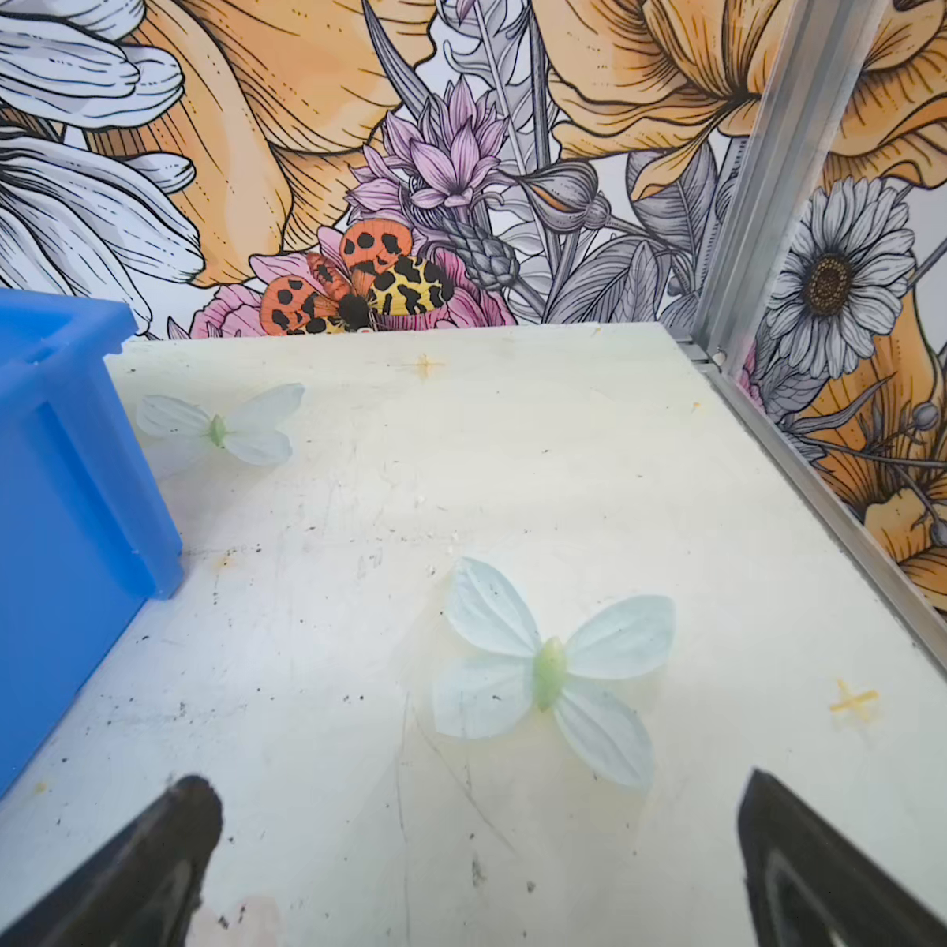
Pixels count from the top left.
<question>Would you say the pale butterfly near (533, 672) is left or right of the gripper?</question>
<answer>right</answer>
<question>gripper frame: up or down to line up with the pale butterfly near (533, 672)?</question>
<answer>down</answer>
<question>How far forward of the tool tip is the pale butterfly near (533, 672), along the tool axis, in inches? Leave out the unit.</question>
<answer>4.0</answer>
